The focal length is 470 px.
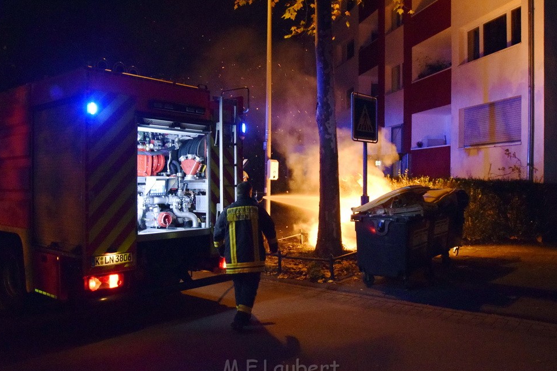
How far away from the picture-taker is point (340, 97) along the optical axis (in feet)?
84.6

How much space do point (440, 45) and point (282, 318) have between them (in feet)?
51.1

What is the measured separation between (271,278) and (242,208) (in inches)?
130

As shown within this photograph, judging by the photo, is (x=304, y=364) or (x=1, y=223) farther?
(x=1, y=223)

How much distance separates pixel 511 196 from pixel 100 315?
9413mm

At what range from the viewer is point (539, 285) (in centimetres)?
688

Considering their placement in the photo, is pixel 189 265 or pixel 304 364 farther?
pixel 189 265

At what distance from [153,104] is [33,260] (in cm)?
231

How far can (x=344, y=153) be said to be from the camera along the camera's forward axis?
54.5 feet

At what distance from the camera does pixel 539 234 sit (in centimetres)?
1129

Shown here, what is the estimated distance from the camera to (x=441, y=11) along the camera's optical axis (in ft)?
55.2

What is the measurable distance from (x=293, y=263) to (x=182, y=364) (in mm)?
4880

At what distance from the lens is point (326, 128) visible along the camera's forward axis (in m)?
9.13

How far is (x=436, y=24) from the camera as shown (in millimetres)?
17157

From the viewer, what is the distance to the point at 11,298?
20.1ft

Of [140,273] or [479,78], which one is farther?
[479,78]

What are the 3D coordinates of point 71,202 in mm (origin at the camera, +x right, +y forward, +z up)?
(-2167, 4963, -182)

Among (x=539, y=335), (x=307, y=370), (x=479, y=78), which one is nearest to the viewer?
(x=307, y=370)

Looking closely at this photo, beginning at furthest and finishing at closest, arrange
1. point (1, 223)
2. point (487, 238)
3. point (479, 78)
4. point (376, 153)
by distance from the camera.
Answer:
point (376, 153), point (479, 78), point (487, 238), point (1, 223)

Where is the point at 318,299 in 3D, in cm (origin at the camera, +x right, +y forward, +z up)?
(57, 678, -165)

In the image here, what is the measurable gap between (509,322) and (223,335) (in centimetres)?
336

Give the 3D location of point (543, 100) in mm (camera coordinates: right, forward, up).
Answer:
(6950, 12360, 2243)

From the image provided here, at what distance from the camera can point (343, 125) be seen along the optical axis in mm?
25109
